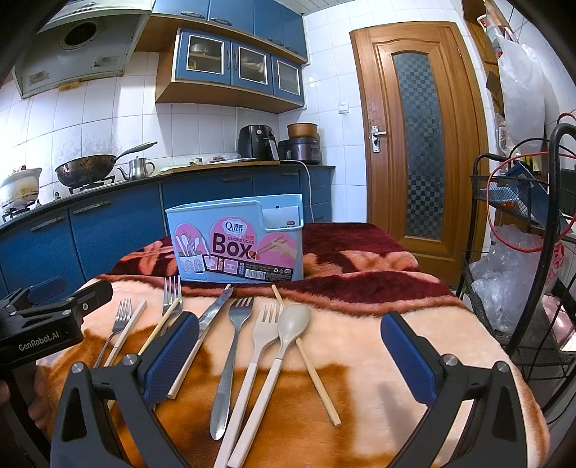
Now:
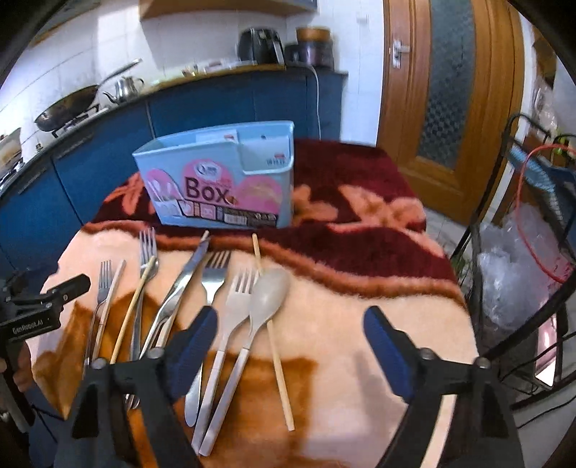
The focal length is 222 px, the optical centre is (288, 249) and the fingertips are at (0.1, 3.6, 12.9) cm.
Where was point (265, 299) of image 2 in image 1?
[291, 323]
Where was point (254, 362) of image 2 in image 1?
[287, 373]
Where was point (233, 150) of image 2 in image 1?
[257, 209]
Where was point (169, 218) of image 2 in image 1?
[191, 274]
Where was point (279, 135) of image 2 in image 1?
[291, 205]
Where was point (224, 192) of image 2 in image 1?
[247, 248]
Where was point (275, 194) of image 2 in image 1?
[291, 250]
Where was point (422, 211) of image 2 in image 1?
[415, 260]
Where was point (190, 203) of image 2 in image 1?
[214, 258]
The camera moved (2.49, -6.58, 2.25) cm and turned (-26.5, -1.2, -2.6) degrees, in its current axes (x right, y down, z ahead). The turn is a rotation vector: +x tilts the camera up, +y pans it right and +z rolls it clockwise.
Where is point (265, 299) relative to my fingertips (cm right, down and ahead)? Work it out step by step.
Same point in image 1: (291, 323)
Lens distortion: small
With the camera's turn undone = (291, 323) rotated by (26.5, 1.2, 2.6) degrees = (295, 218)
Parallax in y = 218 - 299 = -81 px
Pixels from centre = 218 - 249 = -31 px
Depth = (focal length × move down - pixels from centre × move ahead) / parallax = (222 × (-6.58) - (-31) × 2.25) / (-81) = (-1460.76 - (-69.75)) / (-81) = -1391.01 / (-81) = 17.2 cm
Right of the camera = (x - centre x) × depth / focal length = (265 - 288) × 17.2 / 222 = -1.8 cm
Down from the camera = (y - centre y) × depth / focal length = (299 - 249) × 17.2 / 222 = 3.9 cm
Offset = (right, down, depth) - fingertips = (-1.8, 3.9, 17.2) - (0.1, 3.6, 12.9) = (-1.9, 0.3, 4.3) cm
Would closing now pinch that exact spot? no
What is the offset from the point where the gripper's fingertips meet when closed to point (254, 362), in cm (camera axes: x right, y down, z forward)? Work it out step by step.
Same point in image 1: (287, 373)
Lens distortion: significant, but it mostly cancels in the depth
With the camera's turn undone = (287, 373) rotated by (26.5, 1.2, 2.6) degrees = (289, 259)
Parallax in y = 259 - 362 = -103 px
Pixels from centre = 259 - 249 = 10 px
Depth = (focal length × move down - pixels from centre × move ahead) / parallax = (222 × (-6.58) - 10 × 2.25) / (-103) = (-1460.76 - 22.5) / (-103) = -1483.26 / (-103) = 14.4 cm
Right of the camera ≈ -2.5 cm
Down from the camera ≈ 8.1 cm
Offset = (right, down, depth) - fingertips = (-2.5, 8.1, 14.4) - (0.1, 3.6, 12.9) = (-2.6, 4.5, 1.5) cm
Would closing now pinch that exact spot? no
